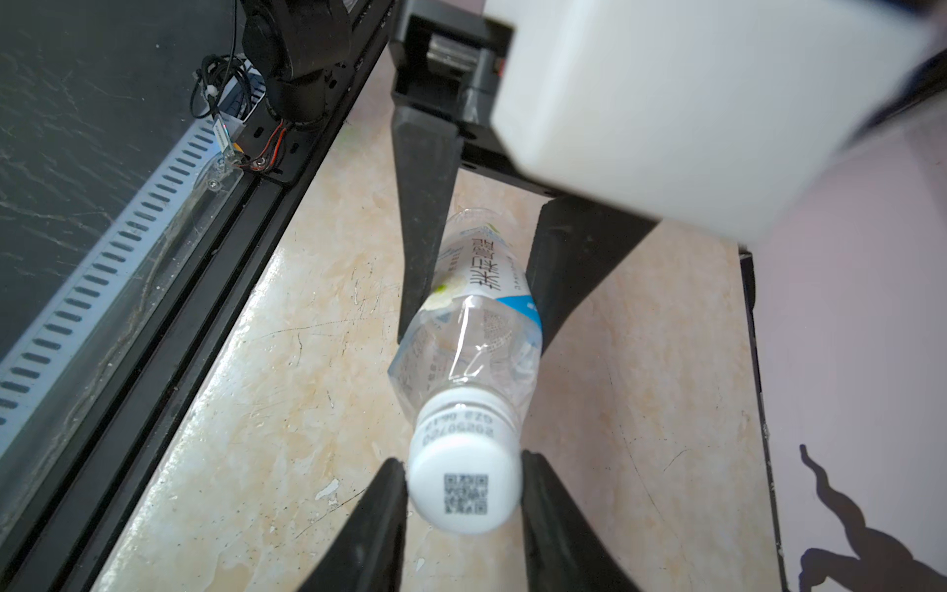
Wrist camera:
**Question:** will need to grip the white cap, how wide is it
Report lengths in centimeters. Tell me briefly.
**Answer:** My estimate is 2.9 centimetres.

